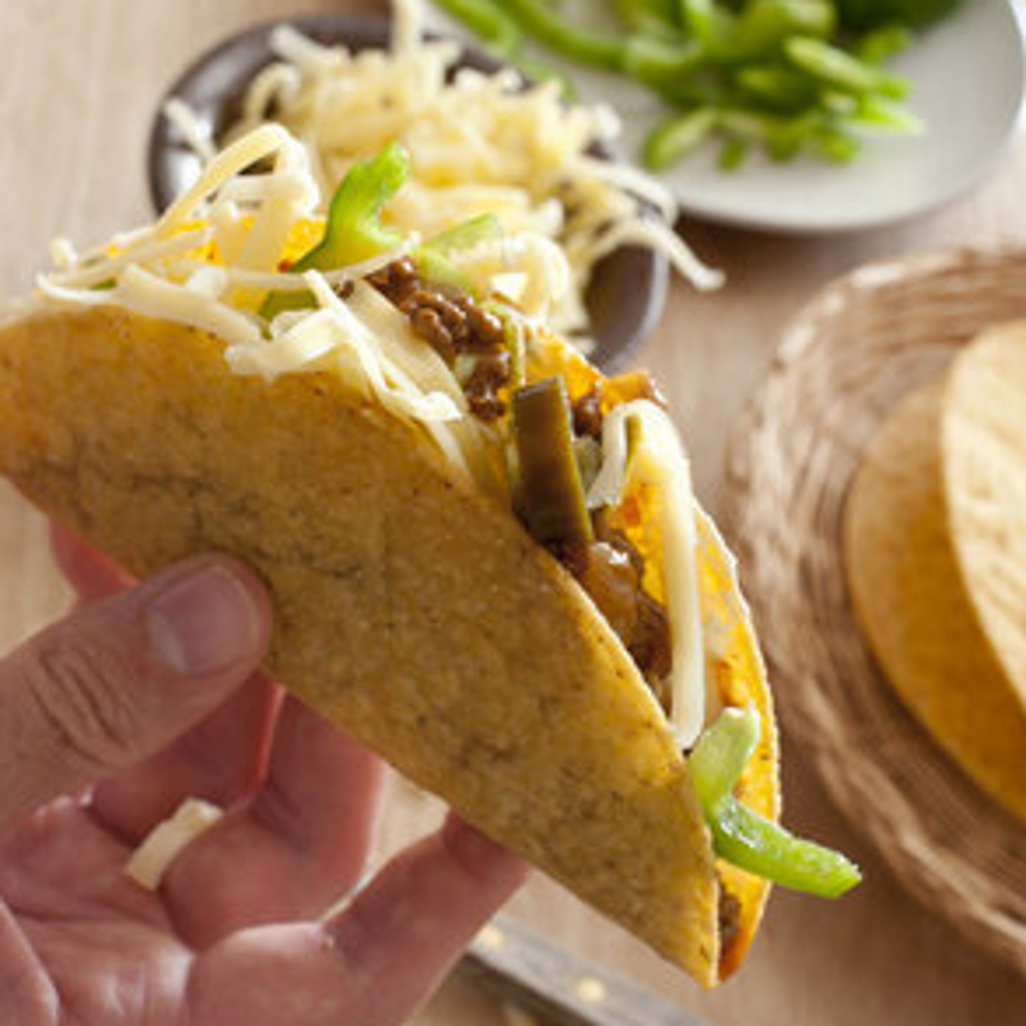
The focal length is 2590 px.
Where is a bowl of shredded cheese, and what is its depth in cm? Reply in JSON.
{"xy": [449, 159], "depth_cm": 48.4}
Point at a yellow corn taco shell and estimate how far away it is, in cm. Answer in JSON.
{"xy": [383, 597], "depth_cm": 36.0}
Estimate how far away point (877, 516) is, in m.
0.499
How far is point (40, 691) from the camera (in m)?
0.354
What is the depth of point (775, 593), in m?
0.471
